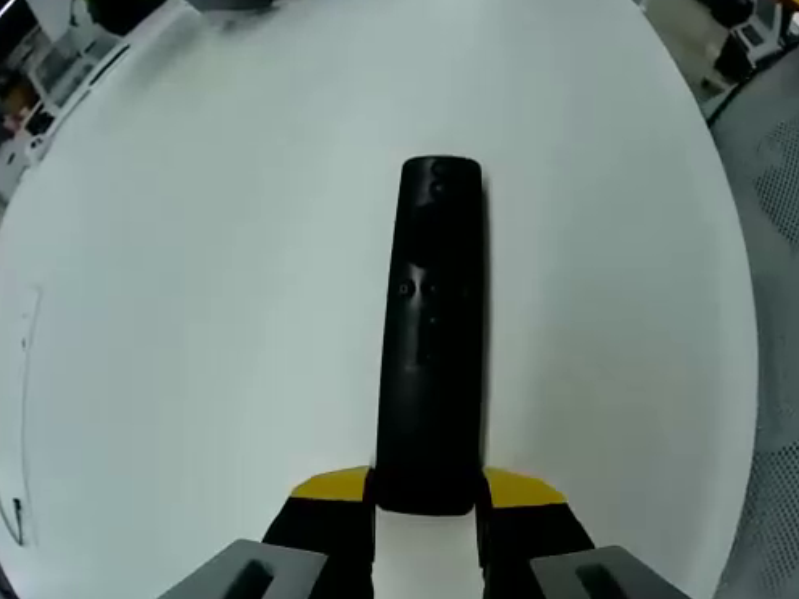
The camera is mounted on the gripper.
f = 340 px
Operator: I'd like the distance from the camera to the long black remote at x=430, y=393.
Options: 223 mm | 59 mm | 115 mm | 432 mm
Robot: 115 mm
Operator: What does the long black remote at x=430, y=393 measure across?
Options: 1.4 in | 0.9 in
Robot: 1.4 in
